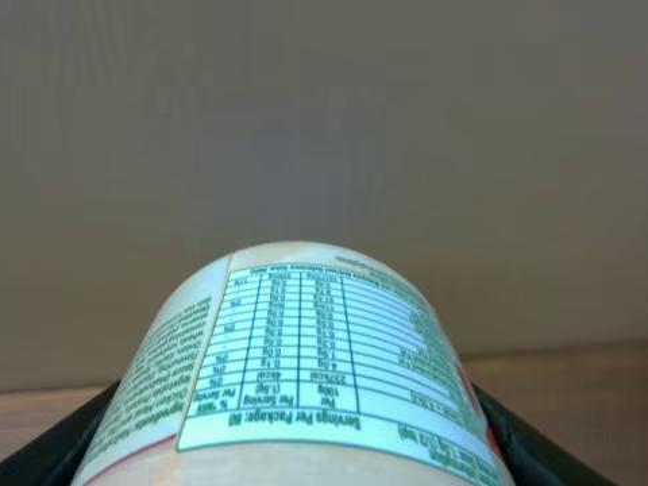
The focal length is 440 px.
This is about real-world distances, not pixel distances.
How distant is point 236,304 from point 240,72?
19.1 cm

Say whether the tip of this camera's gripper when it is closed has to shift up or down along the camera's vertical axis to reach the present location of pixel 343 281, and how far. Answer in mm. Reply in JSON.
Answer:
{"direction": "up", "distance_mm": 27}

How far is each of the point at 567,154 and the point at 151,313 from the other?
32.2 centimetres

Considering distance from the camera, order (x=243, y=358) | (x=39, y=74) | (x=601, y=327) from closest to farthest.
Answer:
(x=243, y=358) < (x=39, y=74) < (x=601, y=327)

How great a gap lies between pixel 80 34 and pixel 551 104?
10.61 inches

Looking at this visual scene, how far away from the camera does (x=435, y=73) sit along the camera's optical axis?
25.2 centimetres

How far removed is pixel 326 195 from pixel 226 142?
74 millimetres

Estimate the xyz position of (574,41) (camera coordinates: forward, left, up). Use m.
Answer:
(0.253, -0.140, 0.114)

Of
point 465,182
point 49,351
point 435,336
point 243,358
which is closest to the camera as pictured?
point 243,358

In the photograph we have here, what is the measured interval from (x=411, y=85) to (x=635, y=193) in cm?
20.2

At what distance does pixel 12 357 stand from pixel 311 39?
33.9 cm

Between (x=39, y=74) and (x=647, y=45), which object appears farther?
(x=647, y=45)

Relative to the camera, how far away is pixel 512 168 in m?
0.30

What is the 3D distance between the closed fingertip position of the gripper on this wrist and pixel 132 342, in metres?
0.30

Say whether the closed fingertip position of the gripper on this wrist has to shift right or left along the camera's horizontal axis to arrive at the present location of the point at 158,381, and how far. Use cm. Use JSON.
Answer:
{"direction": "left", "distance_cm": 1.9}

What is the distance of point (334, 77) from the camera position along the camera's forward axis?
0.800 feet

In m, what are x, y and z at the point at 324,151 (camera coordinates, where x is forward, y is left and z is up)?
(0.271, 0.000, 0.056)

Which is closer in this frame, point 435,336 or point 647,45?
point 435,336

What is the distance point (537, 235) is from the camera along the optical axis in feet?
1.13

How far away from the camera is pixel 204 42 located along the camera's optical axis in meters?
0.22

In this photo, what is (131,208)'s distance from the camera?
0.903 ft

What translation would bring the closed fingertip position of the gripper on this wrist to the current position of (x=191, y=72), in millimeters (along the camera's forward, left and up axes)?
(134, 65, 126)

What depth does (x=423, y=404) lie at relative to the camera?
6.4 cm

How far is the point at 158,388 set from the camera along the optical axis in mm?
64

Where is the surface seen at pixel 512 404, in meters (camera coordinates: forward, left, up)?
(0.394, -0.164, -0.142)

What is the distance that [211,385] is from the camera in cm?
6.0

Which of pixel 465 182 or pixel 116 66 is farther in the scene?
pixel 465 182
